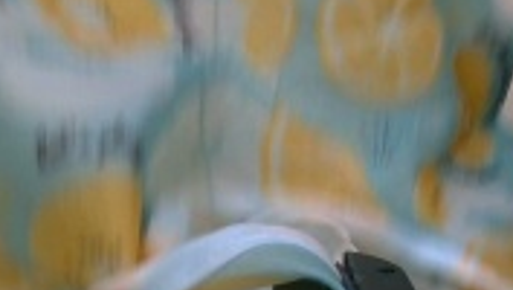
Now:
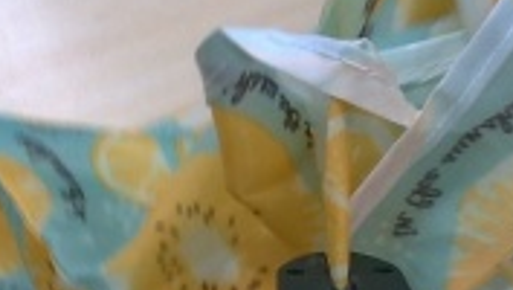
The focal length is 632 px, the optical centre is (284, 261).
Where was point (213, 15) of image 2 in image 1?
out of view
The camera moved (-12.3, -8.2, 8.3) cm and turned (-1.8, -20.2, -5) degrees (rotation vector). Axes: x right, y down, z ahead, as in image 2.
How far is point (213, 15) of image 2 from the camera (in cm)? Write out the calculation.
Match in image 1: out of view, so can't triangulate
Depth by eye ≈ 22.8 cm
